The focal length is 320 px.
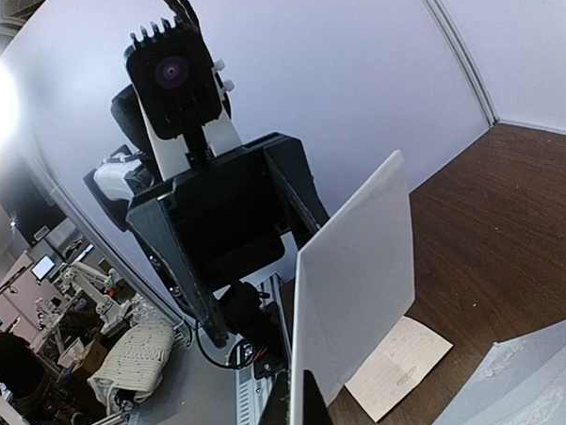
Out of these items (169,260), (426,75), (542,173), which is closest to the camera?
(169,260)

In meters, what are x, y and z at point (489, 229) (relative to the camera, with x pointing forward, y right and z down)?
(0.455, 0.342, 0.028)

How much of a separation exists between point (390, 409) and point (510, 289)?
22.4 centimetres

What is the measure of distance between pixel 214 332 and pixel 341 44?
69.7cm

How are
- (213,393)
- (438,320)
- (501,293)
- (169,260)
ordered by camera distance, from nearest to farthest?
(169,260), (501,293), (438,320), (213,393)

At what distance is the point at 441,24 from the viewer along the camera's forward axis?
0.636m

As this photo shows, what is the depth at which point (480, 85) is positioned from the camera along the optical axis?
2.232 feet

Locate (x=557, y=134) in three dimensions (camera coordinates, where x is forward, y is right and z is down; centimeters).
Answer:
(48.3, 57.3, -16.6)

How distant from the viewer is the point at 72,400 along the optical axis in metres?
2.093

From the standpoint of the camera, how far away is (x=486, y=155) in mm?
611

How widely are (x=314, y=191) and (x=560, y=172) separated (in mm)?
555

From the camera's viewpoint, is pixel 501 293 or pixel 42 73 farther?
pixel 42 73

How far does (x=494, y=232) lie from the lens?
440 millimetres

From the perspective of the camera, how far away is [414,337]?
1.282 feet

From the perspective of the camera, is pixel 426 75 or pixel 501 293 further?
pixel 426 75

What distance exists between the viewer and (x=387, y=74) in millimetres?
674

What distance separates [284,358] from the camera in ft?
1.727

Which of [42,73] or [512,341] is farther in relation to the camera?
[42,73]

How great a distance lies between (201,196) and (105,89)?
0.625 metres

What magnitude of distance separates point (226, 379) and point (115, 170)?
44.8 centimetres

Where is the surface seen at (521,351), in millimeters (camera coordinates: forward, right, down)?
(265, 267, 155)

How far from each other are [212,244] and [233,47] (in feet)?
1.909

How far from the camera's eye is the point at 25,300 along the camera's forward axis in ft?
9.839
